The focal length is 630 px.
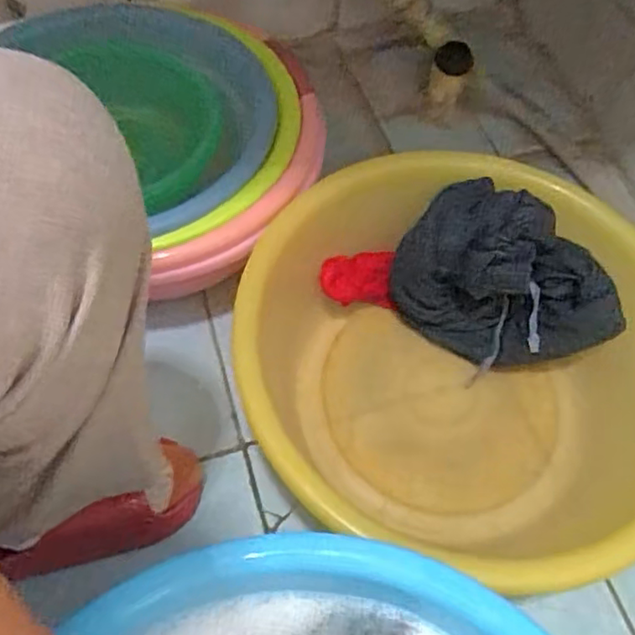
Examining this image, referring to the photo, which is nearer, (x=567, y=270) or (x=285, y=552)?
(x=285, y=552)

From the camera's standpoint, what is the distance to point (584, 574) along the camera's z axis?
46.5 cm

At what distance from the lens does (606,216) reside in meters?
0.64

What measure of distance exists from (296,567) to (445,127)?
0.71 meters

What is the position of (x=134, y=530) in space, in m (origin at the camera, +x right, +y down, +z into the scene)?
(-0.164, 0.191, 0.574)

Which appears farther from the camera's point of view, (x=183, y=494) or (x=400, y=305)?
(x=400, y=305)

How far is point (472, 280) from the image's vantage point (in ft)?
2.11

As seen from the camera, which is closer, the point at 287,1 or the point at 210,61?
the point at 210,61

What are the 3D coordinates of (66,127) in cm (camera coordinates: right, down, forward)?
(-9.4, -7.1, 23.5)

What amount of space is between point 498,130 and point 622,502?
0.55 m

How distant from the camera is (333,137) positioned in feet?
3.04

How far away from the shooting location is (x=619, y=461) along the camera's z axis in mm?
622

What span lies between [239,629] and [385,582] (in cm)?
10.5

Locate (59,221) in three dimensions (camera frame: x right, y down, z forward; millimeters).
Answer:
(-95, -35, 233)

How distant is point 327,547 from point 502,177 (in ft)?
1.38

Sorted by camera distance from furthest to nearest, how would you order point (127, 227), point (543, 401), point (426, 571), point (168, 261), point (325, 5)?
point (325, 5)
point (543, 401)
point (168, 261)
point (426, 571)
point (127, 227)

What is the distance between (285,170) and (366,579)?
15.24 inches

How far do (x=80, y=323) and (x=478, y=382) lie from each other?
20.00 inches

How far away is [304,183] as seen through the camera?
635 millimetres

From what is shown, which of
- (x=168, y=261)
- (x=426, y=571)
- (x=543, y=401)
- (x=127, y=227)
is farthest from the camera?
(x=543, y=401)

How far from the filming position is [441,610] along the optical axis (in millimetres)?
426

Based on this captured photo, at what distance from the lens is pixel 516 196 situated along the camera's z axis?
631mm

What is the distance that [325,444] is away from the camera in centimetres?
65.3
